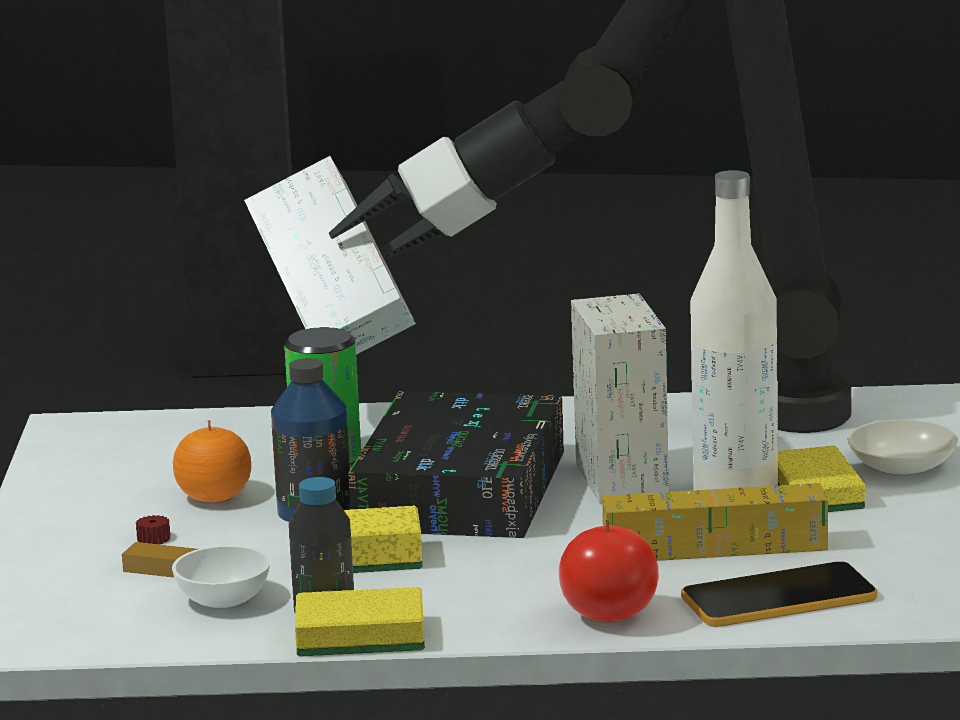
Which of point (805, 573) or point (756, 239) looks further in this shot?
point (756, 239)

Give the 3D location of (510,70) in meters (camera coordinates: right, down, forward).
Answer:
(0.059, -0.558, 6.126)

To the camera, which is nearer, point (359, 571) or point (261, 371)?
point (359, 571)

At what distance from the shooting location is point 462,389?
5.048 m

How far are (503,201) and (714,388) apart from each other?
3231 mm

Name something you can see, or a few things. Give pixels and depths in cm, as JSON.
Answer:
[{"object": "sponge", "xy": [824, 472], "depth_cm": 285.1}, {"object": "phone", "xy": [778, 593], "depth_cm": 264.4}]

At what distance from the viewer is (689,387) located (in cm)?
501.7

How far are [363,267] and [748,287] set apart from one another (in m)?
0.417

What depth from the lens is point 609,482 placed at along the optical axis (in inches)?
112.57

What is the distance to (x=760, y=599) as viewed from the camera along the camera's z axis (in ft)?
8.642

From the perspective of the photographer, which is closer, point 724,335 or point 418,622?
point 418,622

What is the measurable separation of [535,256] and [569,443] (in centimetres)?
268.8

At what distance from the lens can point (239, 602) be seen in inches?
105.14

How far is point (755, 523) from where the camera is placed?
2733mm

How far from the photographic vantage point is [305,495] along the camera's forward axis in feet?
8.612

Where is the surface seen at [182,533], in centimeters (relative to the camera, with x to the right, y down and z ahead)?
(-26.6, 15.5, 283.8)

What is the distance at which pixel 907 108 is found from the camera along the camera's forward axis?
19.710ft

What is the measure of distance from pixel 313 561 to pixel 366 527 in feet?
0.391
